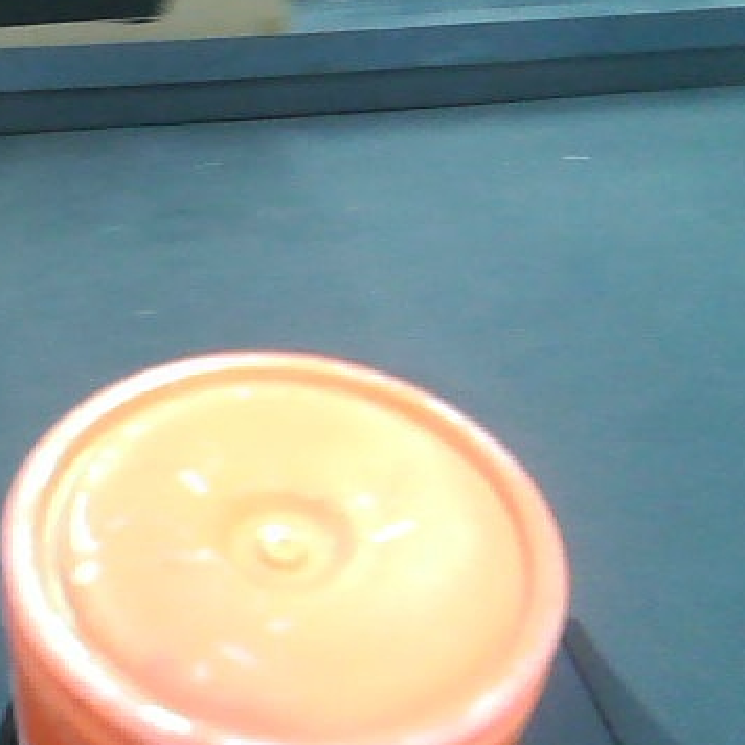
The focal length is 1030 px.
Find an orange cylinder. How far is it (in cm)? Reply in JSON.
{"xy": [287, 628], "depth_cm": 8.5}
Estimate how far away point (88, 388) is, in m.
0.650
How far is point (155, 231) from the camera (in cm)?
80.5
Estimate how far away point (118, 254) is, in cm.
78.0
